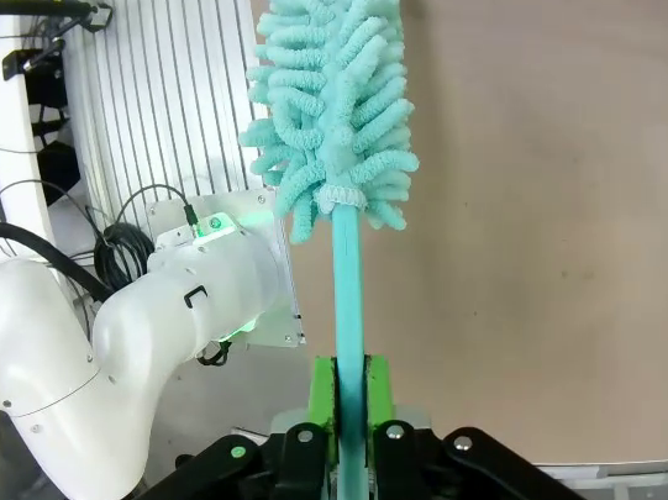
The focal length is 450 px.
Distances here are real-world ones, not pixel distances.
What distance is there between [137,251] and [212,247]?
0.224m

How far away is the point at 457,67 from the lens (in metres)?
0.333

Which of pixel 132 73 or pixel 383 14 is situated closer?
pixel 383 14

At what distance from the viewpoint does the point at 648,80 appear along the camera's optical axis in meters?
0.264

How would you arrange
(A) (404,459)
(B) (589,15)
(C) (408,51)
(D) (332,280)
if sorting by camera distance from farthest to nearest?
1. (D) (332,280)
2. (C) (408,51)
3. (B) (589,15)
4. (A) (404,459)

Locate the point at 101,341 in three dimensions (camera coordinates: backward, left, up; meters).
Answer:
(-0.370, 0.212, -0.084)

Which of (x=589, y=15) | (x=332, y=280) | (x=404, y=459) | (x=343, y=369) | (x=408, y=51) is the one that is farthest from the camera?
(x=332, y=280)

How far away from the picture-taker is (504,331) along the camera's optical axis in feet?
1.264

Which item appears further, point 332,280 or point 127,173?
point 127,173

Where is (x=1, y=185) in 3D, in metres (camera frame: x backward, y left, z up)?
(-0.734, 0.672, 0.133)

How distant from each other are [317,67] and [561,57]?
23.5 centimetres

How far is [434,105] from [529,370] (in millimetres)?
254

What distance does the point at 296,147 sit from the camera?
158 mm

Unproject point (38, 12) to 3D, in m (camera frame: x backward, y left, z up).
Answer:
(-0.445, 0.385, 0.317)

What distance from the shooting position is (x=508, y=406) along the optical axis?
0.406 metres

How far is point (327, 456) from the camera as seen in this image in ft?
0.326

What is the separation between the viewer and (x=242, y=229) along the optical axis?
0.621 meters

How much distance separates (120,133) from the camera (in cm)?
69.9

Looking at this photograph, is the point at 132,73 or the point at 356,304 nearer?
the point at 356,304

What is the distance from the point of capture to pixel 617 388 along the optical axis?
346 millimetres

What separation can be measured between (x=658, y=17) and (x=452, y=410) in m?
0.410

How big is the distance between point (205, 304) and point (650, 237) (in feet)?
1.404

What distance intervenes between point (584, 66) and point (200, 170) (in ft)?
1.759
